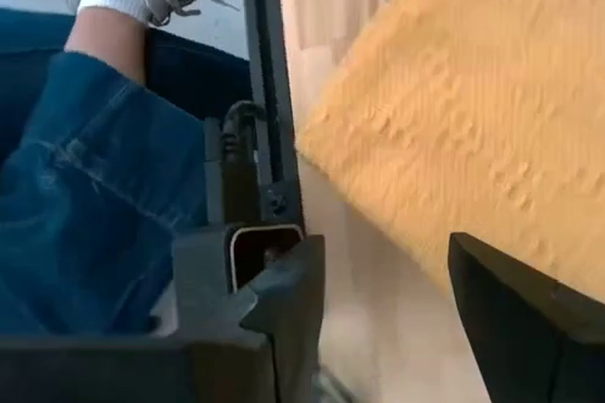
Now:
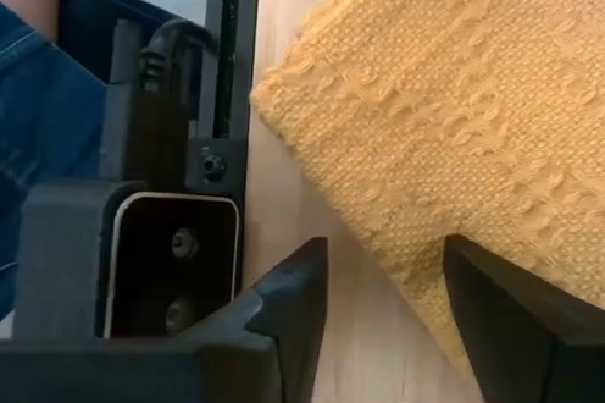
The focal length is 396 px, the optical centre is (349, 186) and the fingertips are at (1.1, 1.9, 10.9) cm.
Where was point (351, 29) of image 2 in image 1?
[353, 85]
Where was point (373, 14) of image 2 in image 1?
[367, 72]
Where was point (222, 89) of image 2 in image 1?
[273, 143]
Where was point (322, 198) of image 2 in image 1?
[358, 210]
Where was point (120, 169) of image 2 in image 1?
[222, 217]
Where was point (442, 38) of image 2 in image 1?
[418, 80]
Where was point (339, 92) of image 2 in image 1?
[349, 128]
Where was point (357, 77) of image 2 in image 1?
[360, 116]
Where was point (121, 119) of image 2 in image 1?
[218, 181]
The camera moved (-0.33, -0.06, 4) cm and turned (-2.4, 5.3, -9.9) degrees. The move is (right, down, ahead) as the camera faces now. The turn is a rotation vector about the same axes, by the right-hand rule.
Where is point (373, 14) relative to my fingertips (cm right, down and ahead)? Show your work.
Match in image 1: (367, 72)
Lens distortion: small
Corrected for the turn = (367, 72) rotated by (2.4, -5.3, 9.9) degrees = (352, 56)
Shift in y = 56 − 14 = 42 px
Pixels from centre = 56 − 186 = -130 px
Depth = (focal length × move down − pixels from centre × move ahead) / shift = (396 × (-0.06) − (-130) × 4) / 42 = (-23.76 − (-520)) / 42 = 496.24 / 42 = 11.8 cm
Right of the camera = (x − centre x) × depth / focal length = (373 − 349) × 11.8 / 396 = 0.7 cm
Down from the camera = (y − centre y) × depth / focal length = (14 − 186) × 11.8 / 396 = -5.1 cm
Offset = (right, down, depth) − fingertips = (0.7, -5.1, 11.8) − (1.1, 1.9, 10.9) = (-0.4, -7.0, 0.9) cm
Between the fingers? no
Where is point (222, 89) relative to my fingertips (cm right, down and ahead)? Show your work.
Match in image 1: (273, 143)
Lens distortion: small
Corrected for the turn = (273, 143) rotated by (2.4, -5.3, 9.9) degrees = (244, 109)
Shift in x = 244 − 222 = 22 px
Pixels from centre = 244 − 349 = -105 px
Depth = (focal length × move right − pixels from centre × move ahead) / shift = (396 × (-0.33) − (-105) × 4) / 22 = (-130.68 − (-420)) / 22 = 289.32 / 22 = 13.2 cm
Right of the camera = (x − centre x) × depth / focal length = (222 − 349) × 13.2 / 396 = -4.2 cm
Down from the camera = (y − centre y) × depth / focal length = (89 − 186) × 13.2 / 396 = -3.2 cm
Offset = (right, down, depth) − fingertips = (-4.2, -3.2, 13.2) − (1.1, 1.9, 10.9) = (-5.3, -5.1, 2.3) cm
Between the fingers? no
